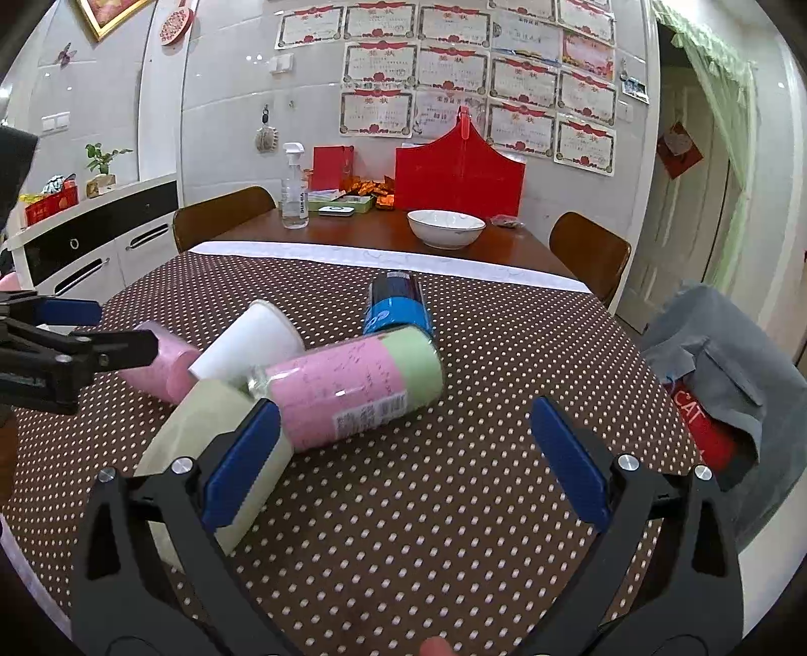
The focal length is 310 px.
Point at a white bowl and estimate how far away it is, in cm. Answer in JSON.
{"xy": [441, 228], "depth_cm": 59.3}
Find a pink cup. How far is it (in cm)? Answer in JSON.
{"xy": [166, 379], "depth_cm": 19.3}
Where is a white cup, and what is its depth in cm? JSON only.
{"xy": [262, 338], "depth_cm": 23.1}
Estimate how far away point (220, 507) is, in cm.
6.0
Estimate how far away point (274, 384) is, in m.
0.18
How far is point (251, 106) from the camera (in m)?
0.98
